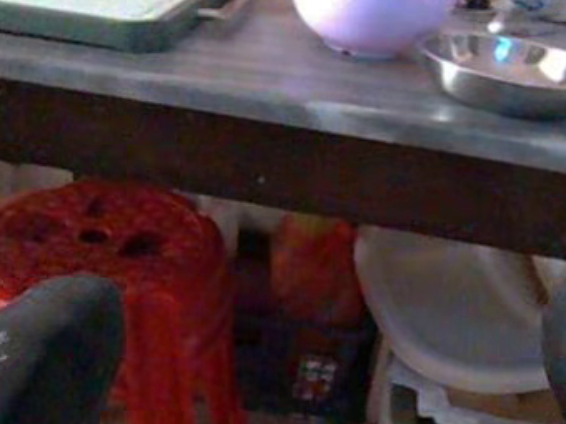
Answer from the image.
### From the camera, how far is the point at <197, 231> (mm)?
760 millimeters

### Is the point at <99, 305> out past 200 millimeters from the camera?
nope

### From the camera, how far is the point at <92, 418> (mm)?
83 millimeters

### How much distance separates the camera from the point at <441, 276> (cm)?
93.6 centimeters

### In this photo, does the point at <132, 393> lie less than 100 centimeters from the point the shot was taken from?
yep

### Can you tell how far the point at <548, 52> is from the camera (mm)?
521 millimeters

